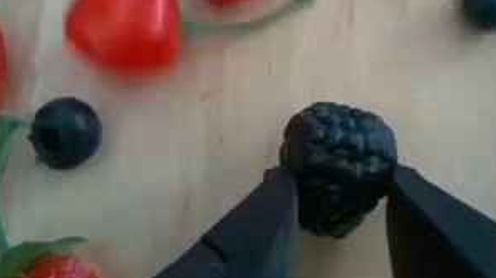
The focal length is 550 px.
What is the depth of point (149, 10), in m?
0.12
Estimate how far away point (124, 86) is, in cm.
12.8
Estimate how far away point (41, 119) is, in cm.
11.6
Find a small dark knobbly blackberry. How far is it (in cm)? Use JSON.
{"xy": [339, 149], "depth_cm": 10.5}
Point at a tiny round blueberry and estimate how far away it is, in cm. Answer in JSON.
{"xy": [66, 126], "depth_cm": 11.6}
